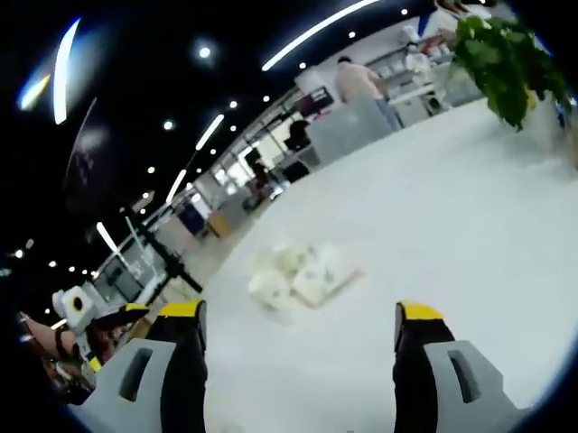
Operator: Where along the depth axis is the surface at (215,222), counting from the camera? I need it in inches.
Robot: Depth: 187.5 inches.
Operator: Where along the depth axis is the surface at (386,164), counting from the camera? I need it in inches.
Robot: Depth: 21.2 inches.
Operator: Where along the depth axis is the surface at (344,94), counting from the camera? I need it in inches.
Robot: Depth: 76.6 inches.
